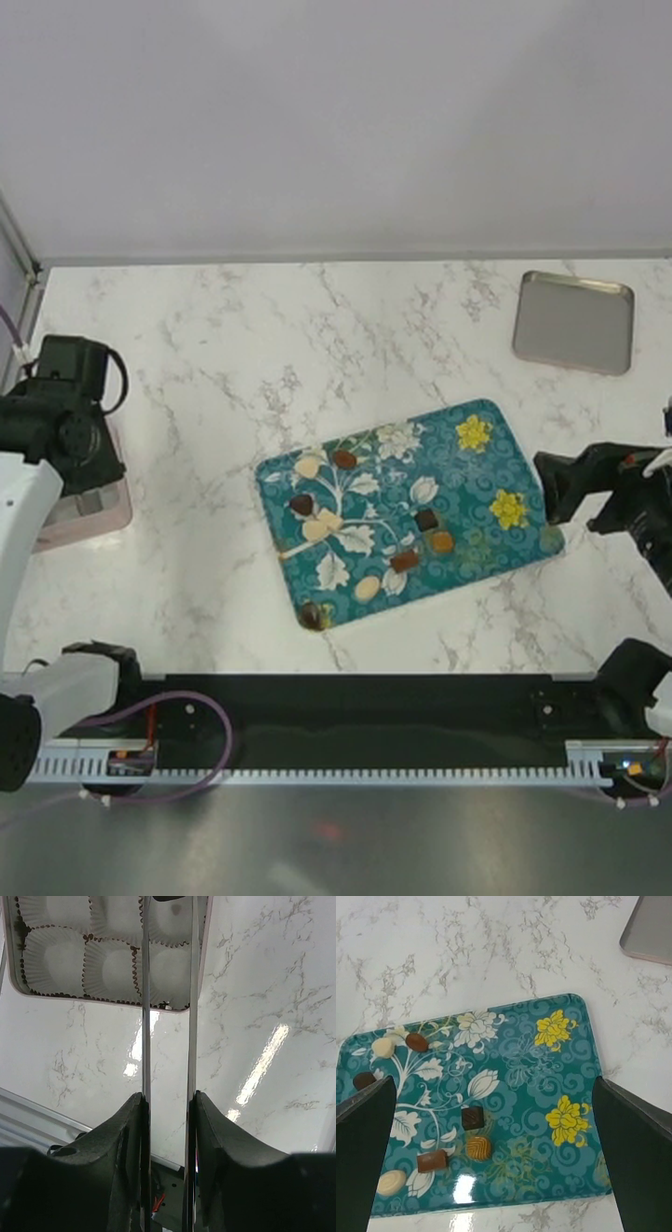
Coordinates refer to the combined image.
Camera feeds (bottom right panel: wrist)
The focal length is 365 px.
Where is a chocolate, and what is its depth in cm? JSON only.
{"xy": [472, 1117], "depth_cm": 45.2}
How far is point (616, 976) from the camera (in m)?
0.524
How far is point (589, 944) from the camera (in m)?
0.565
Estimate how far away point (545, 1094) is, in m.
0.456
